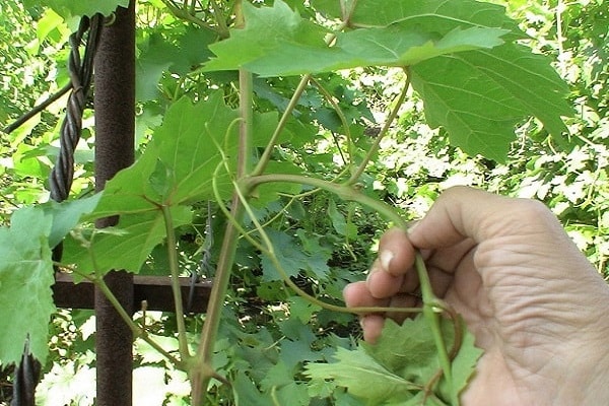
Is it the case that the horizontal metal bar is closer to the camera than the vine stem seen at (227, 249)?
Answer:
no
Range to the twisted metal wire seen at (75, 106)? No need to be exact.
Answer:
75cm
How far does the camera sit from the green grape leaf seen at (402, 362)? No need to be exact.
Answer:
70cm
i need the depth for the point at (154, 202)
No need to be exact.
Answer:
76cm
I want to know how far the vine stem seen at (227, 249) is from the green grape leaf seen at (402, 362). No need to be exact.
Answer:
15cm
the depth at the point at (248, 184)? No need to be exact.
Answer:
75cm
